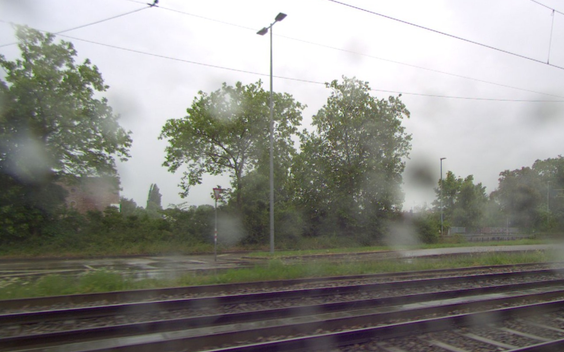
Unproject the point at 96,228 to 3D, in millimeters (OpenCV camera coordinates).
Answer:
(-11291, 3151, 27692)

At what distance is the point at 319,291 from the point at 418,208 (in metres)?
38.0

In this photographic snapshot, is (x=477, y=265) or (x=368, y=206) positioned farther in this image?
(x=368, y=206)

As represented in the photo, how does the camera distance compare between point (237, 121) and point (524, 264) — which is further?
point (237, 121)

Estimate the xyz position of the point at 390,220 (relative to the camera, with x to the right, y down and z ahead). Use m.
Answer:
(9.86, 3.80, 38.48)

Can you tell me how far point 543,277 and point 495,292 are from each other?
304cm

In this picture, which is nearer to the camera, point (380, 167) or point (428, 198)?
point (380, 167)

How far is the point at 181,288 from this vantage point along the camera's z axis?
8.60 meters

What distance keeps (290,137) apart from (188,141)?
22.9ft

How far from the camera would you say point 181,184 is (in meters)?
31.2

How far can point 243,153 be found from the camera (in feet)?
103

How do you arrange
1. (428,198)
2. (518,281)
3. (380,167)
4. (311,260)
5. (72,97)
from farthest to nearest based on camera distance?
(428,198) > (380,167) > (72,97) > (311,260) > (518,281)

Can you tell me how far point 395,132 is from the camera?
129 feet

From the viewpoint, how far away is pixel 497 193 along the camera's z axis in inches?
2358

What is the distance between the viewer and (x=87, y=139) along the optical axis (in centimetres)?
2539

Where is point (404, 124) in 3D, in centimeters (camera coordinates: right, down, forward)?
(1115, -452, 3906)

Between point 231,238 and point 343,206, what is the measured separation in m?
11.1

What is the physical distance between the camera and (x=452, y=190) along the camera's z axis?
50960 millimetres

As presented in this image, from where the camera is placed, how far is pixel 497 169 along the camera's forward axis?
2453 inches

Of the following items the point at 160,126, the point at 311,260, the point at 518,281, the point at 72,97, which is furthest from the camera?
the point at 160,126

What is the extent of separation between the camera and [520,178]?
60870 millimetres

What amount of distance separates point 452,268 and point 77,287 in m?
9.17

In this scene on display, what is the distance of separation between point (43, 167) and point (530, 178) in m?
57.6
